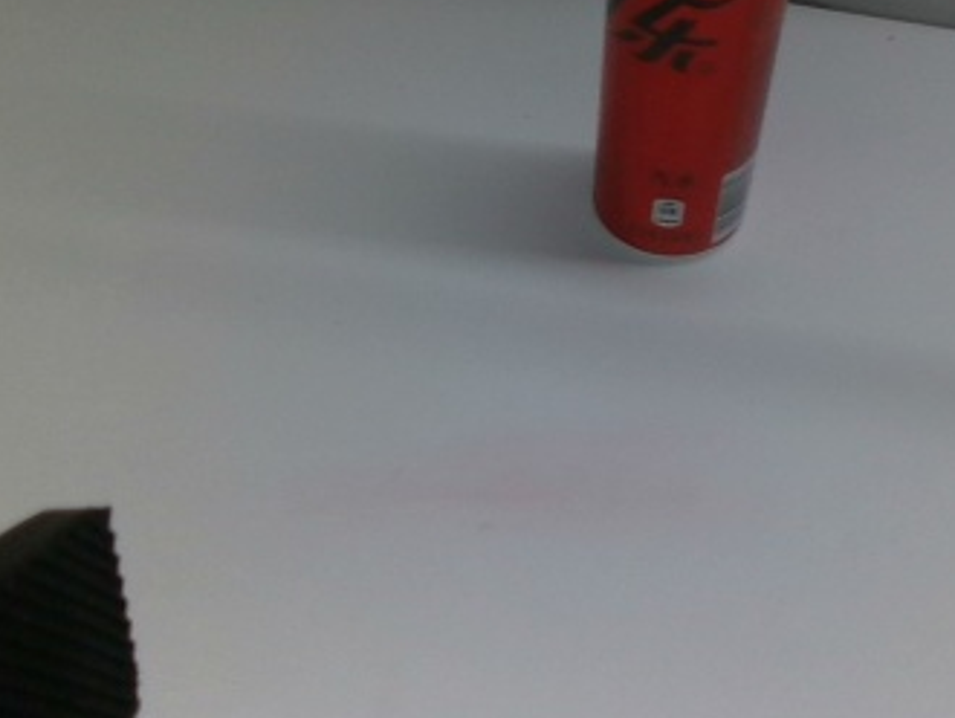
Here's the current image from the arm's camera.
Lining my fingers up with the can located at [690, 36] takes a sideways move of 1.4 cm to the right.
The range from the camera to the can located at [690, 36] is 39.1 cm.
